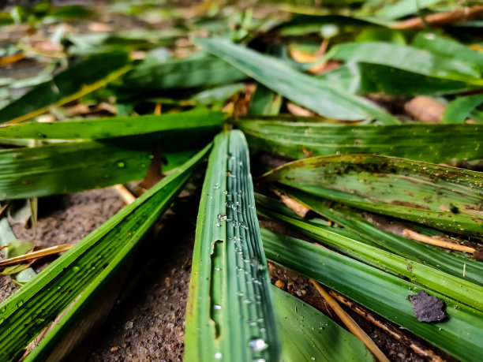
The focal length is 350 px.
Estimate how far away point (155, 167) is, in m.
0.155
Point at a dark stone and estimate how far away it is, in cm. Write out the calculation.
Location: (427, 307)
Edge pixels: (408, 296), (445, 318)
Size in the image = √((445 − 408)² + (318 − 296)²) = 43 px
Real size ≈ 1.3 cm
Depth = focal length × real size / size in the image = 350 × 1.3 / 43 = 10.6 cm
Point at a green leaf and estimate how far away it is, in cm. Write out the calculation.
Location: (295, 83)
Edge pixels: (197, 39), (395, 123)
Size in the image = √((395 − 197)² + (123 − 39)²) = 215 px
Real size ≈ 12.1 cm
Depth = focal length × real size / size in the image = 350 × 12.1 / 215 = 19.7 cm
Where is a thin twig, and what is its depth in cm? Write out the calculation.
Location: (436, 241)
Edge pixels: (402, 233), (473, 251)
Size in the image = √((473 − 402)² + (251 − 233)²) = 73 px
Real size ≈ 2.7 cm
Depth = focal length × real size / size in the image = 350 × 2.7 / 73 = 12.9 cm
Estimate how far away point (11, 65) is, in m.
0.273
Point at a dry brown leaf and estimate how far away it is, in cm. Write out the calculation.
Location: (424, 109)
Edge pixels: (405, 104), (442, 113)
Size in the image = √((442 − 405)² + (113 − 104)²) = 38 px
Real size ≈ 2.1 cm
Depth = focal length × real size / size in the image = 350 × 2.1 / 38 = 19.3 cm
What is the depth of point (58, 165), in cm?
14.3
